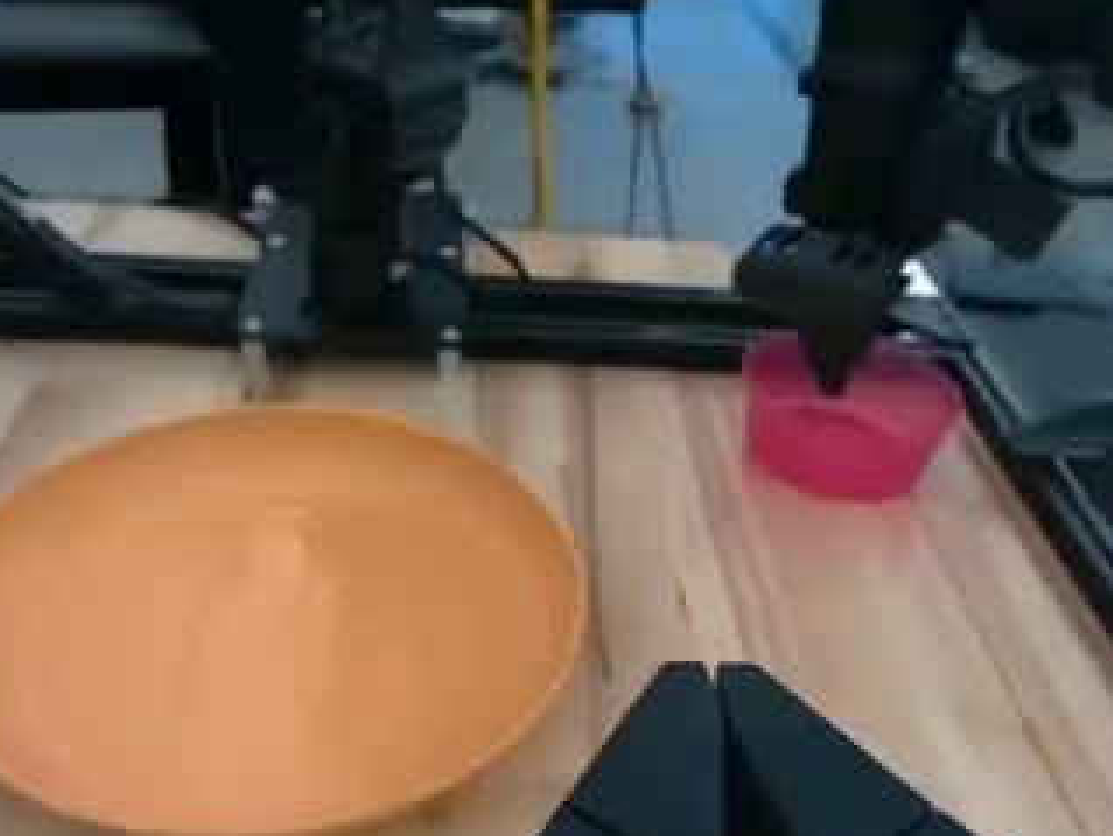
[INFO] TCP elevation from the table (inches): 10.2
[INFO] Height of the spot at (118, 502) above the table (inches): 0.7
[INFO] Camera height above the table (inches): 13.3
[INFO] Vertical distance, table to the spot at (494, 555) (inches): 0.6
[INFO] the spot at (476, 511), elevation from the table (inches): 0.8
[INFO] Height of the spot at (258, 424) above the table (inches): 1.0
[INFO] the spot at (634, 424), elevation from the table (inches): 0.0
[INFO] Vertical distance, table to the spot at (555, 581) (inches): 1.0
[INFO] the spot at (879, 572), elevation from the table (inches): 0.0
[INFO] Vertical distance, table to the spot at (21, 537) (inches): 0.9
